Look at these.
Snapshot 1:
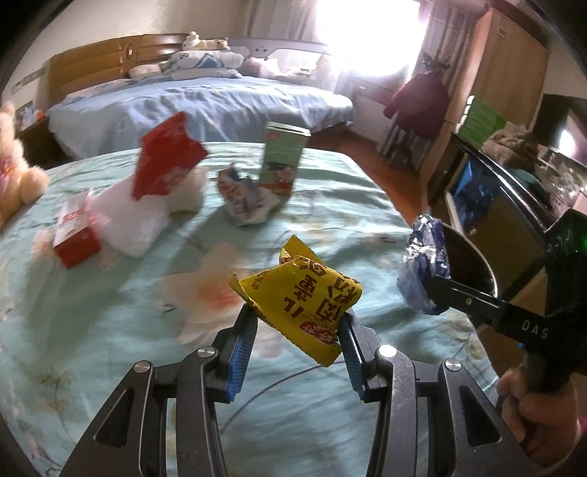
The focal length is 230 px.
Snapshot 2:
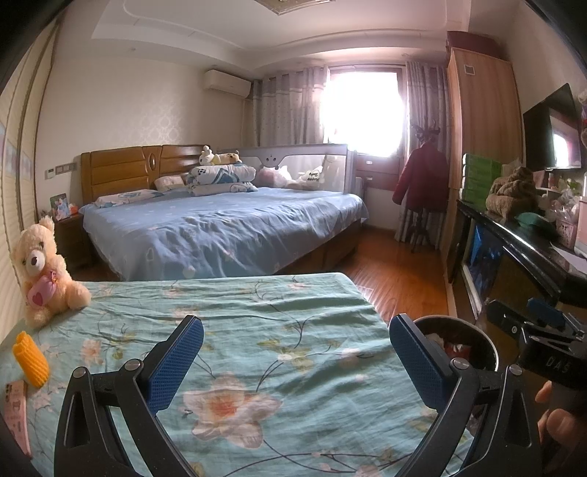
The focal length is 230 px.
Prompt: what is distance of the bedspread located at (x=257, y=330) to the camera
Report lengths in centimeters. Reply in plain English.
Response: 33.4 centimetres from the camera.

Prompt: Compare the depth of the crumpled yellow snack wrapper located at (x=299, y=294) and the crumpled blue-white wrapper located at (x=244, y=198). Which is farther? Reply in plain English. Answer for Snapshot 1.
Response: The crumpled blue-white wrapper is more distant.

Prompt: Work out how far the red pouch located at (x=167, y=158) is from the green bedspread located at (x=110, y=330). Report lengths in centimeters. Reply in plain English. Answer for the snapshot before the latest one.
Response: roughly 14.9 centimetres

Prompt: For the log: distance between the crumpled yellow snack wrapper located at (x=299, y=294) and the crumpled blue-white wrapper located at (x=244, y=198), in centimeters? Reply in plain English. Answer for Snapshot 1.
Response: About 15.5 centimetres.

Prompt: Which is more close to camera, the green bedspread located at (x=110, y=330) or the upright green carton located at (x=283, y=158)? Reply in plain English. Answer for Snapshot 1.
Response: That's the green bedspread.

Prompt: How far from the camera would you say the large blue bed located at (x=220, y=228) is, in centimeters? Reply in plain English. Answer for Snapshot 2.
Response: Depth: 68.9 centimetres.

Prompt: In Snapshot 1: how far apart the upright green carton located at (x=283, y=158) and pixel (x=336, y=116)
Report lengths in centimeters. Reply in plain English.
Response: It comes to 132.9 centimetres.

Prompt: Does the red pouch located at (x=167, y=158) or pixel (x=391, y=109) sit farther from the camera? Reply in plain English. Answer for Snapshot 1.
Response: I think pixel (x=391, y=109).

